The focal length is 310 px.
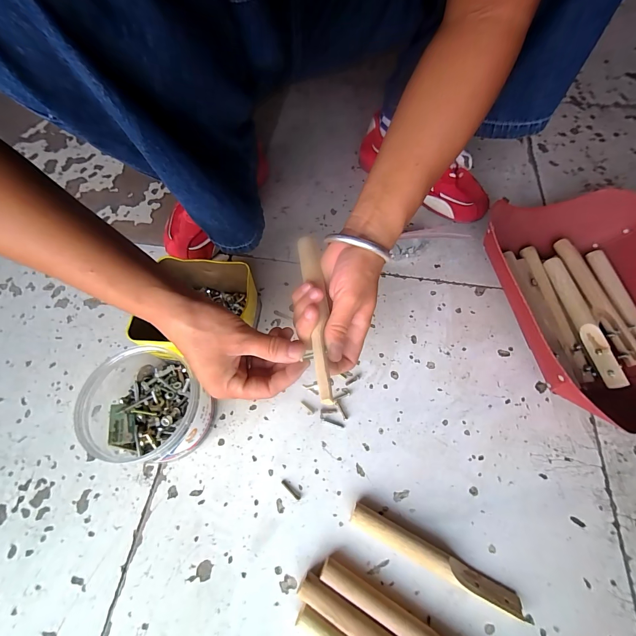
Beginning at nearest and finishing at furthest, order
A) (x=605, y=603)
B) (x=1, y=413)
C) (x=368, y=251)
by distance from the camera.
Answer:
(x=368, y=251) < (x=605, y=603) < (x=1, y=413)

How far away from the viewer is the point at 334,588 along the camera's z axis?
0.954 feet

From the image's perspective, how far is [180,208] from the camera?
1.519 ft

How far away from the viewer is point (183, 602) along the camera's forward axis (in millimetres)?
303

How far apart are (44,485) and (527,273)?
2.161 ft

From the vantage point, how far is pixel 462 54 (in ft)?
0.851

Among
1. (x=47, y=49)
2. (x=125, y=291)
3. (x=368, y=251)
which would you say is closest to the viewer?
(x=47, y=49)

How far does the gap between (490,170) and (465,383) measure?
42.7 cm

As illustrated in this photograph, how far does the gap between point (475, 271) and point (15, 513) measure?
0.651m

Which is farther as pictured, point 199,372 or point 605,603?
point 605,603

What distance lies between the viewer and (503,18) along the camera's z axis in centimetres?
24.3

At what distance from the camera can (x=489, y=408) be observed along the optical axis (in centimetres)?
38.2

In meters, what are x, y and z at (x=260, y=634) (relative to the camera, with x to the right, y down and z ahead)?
(-0.054, 0.297, 0.290)

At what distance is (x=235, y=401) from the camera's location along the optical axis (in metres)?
0.387

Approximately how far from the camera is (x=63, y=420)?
0.380m

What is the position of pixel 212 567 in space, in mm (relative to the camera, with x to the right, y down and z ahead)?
(-107, 255, 315)

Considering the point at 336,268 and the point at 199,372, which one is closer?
the point at 199,372

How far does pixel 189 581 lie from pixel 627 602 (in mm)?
430

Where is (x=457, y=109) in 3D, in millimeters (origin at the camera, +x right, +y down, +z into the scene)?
(120, -180, 266)

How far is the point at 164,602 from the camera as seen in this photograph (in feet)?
0.990

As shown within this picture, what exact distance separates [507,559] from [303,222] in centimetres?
50.4

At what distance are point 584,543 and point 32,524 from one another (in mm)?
587

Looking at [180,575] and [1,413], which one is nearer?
[180,575]
